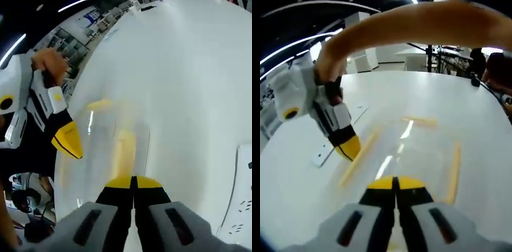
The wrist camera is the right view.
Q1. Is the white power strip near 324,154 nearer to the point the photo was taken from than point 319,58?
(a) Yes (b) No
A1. (b)

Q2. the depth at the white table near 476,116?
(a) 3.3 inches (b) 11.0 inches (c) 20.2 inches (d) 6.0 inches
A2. (b)

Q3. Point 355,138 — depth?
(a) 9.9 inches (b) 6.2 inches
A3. (b)

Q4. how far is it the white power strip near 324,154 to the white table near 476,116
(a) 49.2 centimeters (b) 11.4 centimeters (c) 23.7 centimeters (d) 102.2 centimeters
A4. (a)

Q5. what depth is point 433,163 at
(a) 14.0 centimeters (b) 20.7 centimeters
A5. (b)

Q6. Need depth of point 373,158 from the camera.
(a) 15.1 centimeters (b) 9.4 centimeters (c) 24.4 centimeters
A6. (c)

